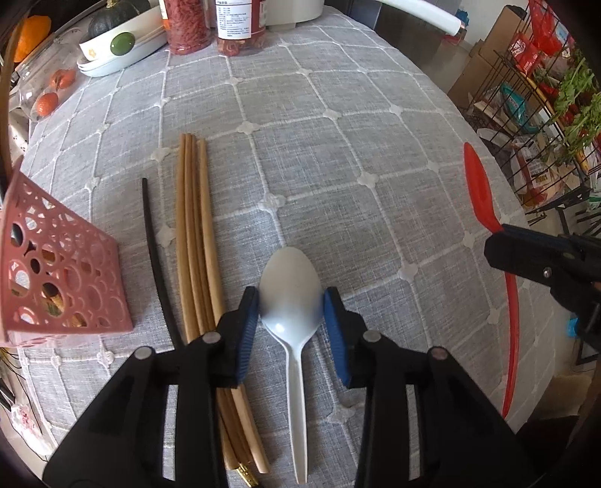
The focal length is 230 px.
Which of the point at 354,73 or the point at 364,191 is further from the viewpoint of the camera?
the point at 354,73

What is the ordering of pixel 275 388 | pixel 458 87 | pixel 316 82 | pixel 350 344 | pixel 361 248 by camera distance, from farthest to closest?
1. pixel 458 87
2. pixel 316 82
3. pixel 361 248
4. pixel 275 388
5. pixel 350 344

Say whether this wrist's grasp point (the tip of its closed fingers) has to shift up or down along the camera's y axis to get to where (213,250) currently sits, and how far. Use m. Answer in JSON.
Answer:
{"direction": "up", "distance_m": 0.026}

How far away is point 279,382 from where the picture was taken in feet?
0.37

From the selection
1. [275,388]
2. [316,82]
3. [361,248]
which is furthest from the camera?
[316,82]

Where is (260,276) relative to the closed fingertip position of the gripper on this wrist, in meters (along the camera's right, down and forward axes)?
(-0.017, -0.012, 0.001)

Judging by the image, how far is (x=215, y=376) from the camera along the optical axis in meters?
0.07

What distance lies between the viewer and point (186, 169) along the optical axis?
5.61 inches

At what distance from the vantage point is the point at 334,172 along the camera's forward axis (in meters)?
0.16

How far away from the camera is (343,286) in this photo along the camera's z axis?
13.2cm

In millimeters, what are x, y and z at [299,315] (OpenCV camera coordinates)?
(5, 40, 112)

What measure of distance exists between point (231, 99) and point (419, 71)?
0.26 metres

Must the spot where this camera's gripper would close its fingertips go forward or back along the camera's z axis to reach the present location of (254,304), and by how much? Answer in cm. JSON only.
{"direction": "back", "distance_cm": 2.2}

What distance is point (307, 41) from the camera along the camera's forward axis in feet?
0.71

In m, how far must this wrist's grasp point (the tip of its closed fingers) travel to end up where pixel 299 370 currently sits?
0.04

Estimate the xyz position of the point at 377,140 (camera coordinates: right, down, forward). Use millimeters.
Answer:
(72, -79, 170)

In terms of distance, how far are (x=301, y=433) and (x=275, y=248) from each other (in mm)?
114

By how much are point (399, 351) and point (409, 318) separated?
0.230 feet

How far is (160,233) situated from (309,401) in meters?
0.14

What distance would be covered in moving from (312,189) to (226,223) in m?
0.06

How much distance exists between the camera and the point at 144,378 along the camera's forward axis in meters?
0.05

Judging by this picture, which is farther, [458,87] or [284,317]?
[458,87]

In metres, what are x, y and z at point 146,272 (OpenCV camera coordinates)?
(-0.091, 0.023, 0.125)

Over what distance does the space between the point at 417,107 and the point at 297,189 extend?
0.17 m

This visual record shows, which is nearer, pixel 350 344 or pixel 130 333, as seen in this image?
pixel 350 344

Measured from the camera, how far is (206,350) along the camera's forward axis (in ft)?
0.23

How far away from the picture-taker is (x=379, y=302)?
130mm
